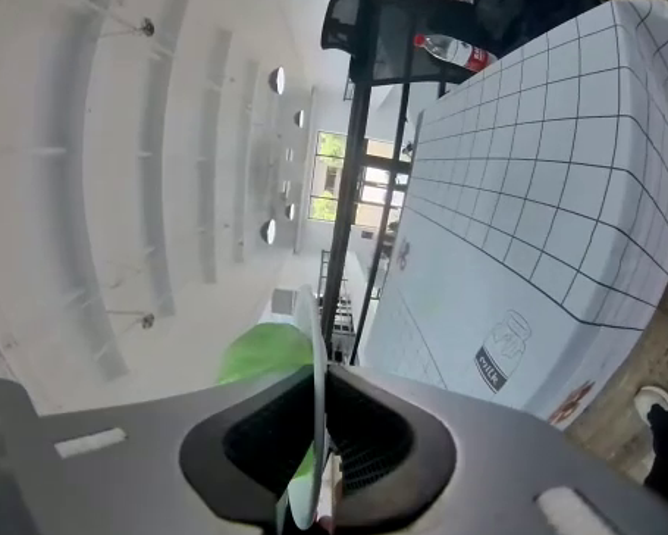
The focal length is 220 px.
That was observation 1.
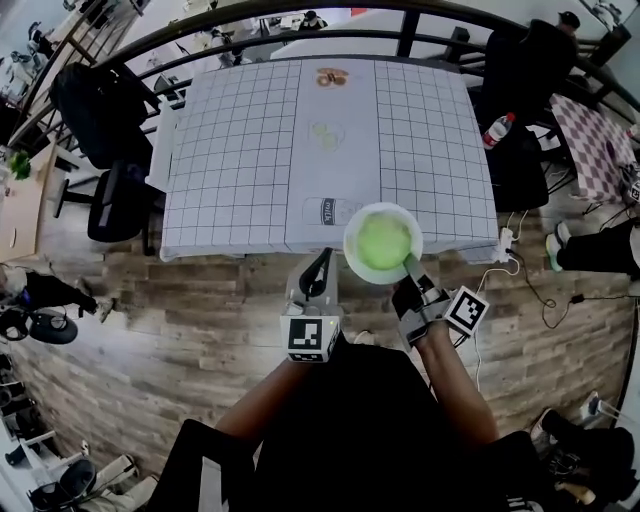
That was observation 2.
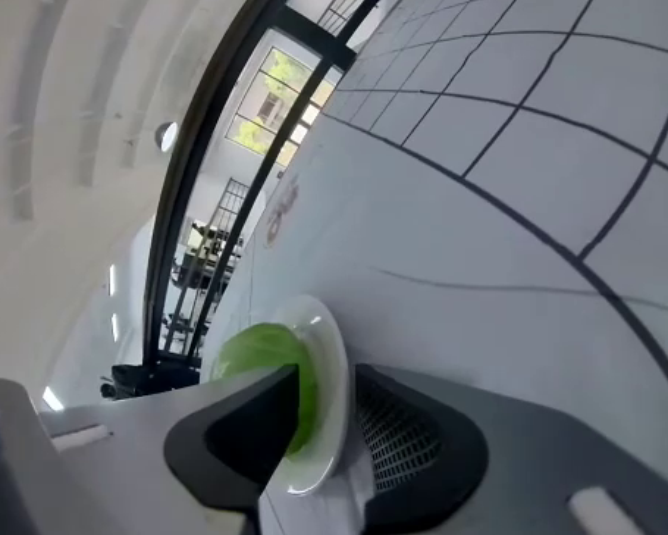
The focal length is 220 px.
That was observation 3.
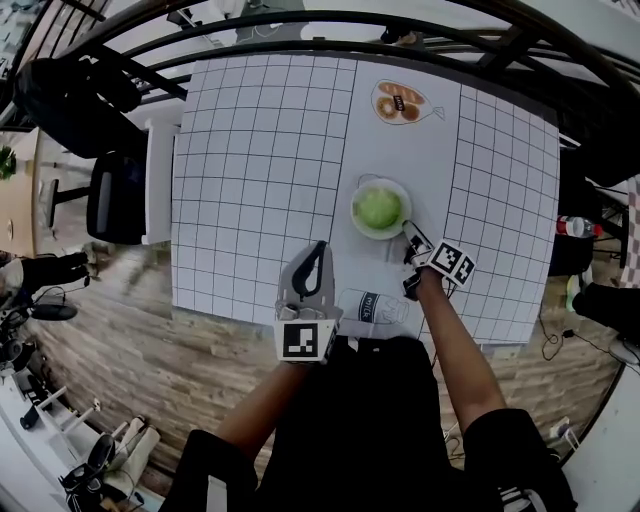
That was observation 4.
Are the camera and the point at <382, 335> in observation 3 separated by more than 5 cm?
Yes
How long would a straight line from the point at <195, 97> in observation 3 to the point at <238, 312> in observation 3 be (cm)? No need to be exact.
50 cm
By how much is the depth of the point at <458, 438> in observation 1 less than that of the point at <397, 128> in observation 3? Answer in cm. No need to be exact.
11 cm
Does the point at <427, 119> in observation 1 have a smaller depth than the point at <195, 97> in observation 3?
No
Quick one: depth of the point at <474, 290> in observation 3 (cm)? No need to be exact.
8 cm
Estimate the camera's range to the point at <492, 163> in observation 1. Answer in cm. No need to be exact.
37 cm
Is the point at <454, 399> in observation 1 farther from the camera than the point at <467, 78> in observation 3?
No
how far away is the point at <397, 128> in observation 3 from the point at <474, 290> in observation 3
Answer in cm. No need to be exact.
14 cm
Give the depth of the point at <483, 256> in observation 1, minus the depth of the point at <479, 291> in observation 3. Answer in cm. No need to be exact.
32 cm
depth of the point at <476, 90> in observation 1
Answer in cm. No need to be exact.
40 cm
